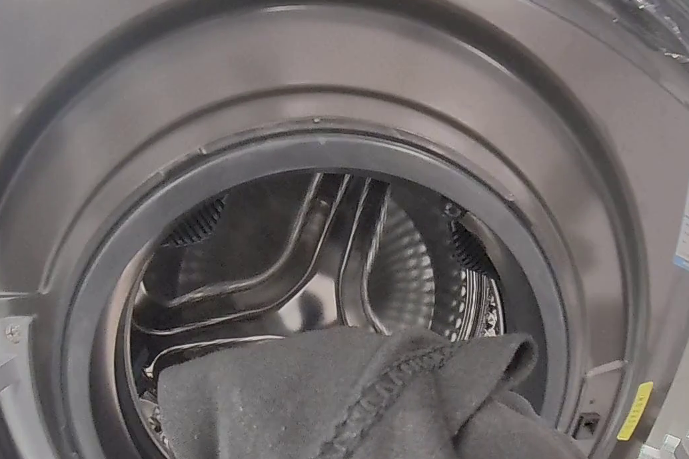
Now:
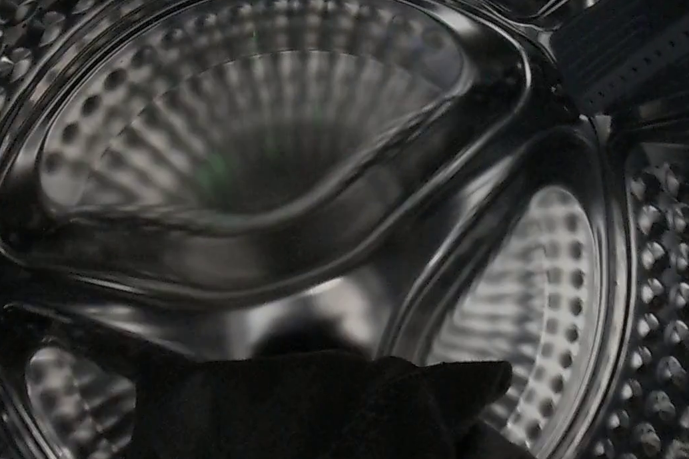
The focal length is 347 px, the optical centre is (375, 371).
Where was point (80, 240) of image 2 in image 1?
[191, 313]
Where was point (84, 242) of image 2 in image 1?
[194, 313]
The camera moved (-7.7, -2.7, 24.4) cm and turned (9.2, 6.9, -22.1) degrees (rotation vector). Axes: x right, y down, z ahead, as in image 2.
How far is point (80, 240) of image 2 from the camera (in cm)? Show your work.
Same point in image 1: (191, 313)
Lens distortion: too large to triangulate
Depth by eye ≈ 16.3 cm
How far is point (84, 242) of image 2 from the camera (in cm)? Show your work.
Same point in image 1: (194, 313)
Lens distortion: too large to triangulate
Depth by eye ≈ 16.3 cm
